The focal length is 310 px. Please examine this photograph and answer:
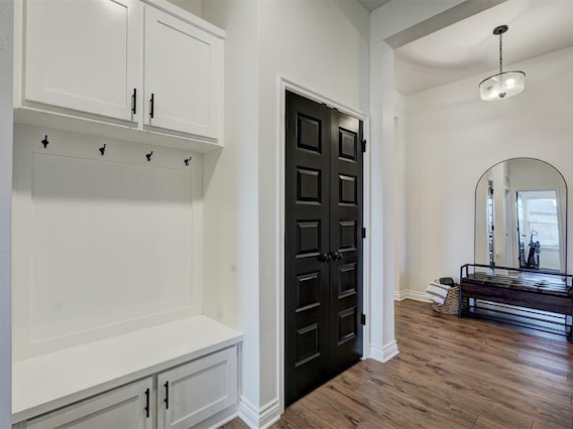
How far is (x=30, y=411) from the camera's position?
1.25m

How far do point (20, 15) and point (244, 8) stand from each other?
44.8 inches

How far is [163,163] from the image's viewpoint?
2.12 metres

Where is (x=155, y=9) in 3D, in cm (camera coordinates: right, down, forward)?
(-73, -115, 175)

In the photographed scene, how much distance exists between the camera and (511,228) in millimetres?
3690

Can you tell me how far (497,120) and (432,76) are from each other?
0.97m

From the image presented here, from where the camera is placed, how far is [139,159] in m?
2.02

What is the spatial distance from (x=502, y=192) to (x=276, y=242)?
3258mm

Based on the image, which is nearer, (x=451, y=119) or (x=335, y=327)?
(x=335, y=327)

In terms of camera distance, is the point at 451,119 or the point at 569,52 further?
the point at 451,119

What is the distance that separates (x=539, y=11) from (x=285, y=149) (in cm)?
268

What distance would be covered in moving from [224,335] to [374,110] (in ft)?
7.04

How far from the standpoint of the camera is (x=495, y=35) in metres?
3.09

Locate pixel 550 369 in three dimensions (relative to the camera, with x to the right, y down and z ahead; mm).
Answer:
(2130, 1249, 2504)

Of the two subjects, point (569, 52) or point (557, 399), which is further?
point (569, 52)

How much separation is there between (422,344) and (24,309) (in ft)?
10.0

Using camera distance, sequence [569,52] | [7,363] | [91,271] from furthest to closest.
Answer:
[569,52], [91,271], [7,363]

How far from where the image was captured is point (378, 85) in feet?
8.76

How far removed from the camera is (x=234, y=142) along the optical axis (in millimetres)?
2009

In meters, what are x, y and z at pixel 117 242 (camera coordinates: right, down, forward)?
(-1.03, 0.17, 1.93)

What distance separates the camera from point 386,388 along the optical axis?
88.2 inches

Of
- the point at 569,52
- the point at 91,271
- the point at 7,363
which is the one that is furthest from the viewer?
the point at 569,52

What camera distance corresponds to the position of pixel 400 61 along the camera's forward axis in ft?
11.9
